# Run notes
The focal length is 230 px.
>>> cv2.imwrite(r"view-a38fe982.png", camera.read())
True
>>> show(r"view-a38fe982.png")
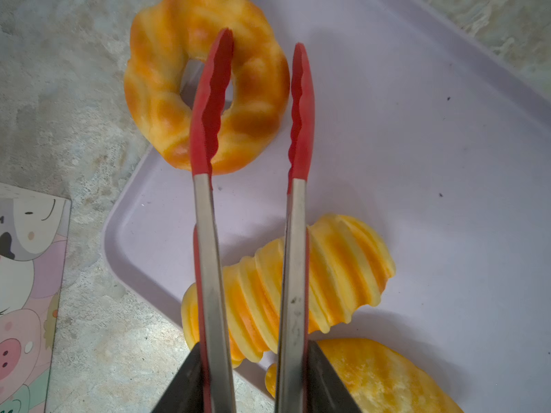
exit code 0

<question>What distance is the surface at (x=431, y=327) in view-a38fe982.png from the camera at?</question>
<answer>18.2 cm</answer>
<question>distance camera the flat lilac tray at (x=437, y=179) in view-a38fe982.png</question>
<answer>18.0 cm</answer>
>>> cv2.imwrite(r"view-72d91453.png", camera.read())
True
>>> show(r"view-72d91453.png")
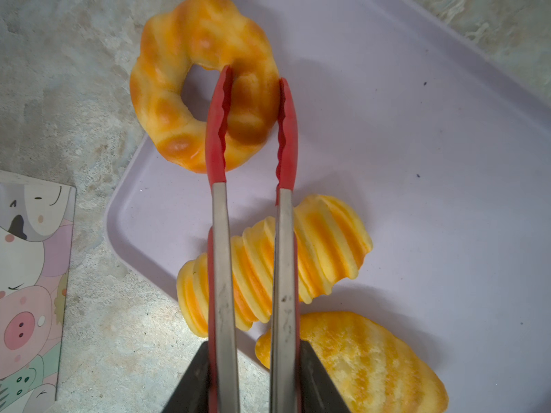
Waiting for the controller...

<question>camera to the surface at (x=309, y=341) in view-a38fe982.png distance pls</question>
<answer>8.8 cm</answer>
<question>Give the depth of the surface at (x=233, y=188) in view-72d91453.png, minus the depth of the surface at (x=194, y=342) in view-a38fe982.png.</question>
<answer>5.0 cm</answer>
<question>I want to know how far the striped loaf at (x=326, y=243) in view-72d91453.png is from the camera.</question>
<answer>15.3 cm</answer>
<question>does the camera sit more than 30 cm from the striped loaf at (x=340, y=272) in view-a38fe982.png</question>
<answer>Nope</answer>
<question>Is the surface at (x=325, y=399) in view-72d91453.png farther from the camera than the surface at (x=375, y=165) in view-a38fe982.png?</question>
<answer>Nope</answer>
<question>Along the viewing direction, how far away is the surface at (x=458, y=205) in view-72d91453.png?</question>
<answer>19.2 cm</answer>
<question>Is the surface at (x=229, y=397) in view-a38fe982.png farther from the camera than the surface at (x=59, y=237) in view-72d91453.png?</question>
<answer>Nope</answer>
